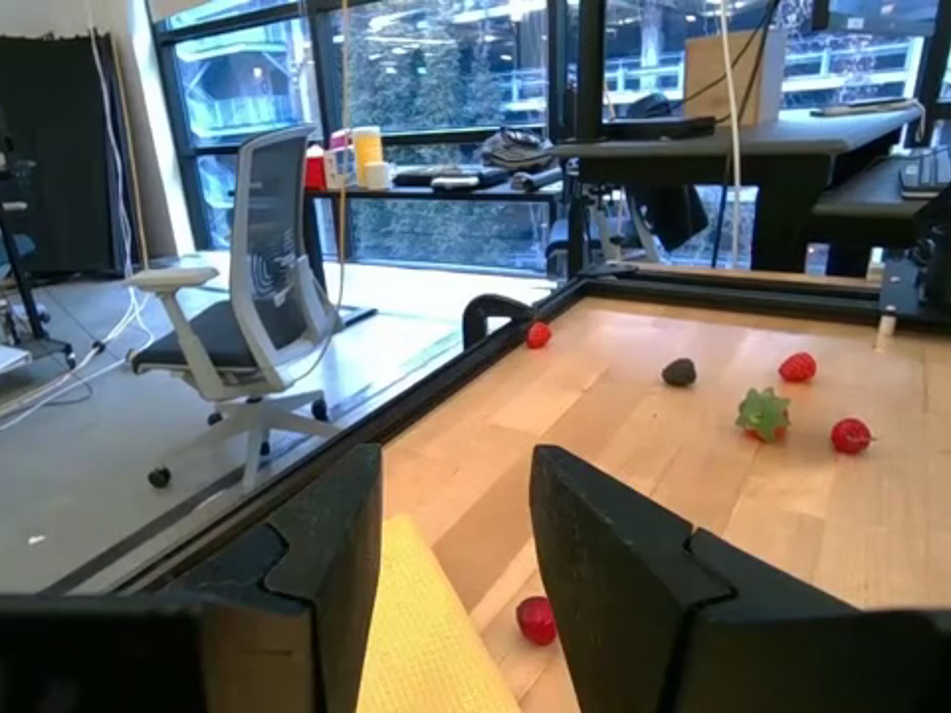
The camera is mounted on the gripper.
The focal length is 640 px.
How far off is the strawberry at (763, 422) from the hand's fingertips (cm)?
43.0

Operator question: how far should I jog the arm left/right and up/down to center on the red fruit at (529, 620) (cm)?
right by 5.2 / down by 17.0

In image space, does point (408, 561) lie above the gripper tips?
no

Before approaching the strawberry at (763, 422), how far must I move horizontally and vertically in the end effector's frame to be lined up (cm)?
right by 24.9 / down by 14.3

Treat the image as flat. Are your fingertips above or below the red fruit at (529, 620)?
above

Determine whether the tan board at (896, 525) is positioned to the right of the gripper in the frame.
yes

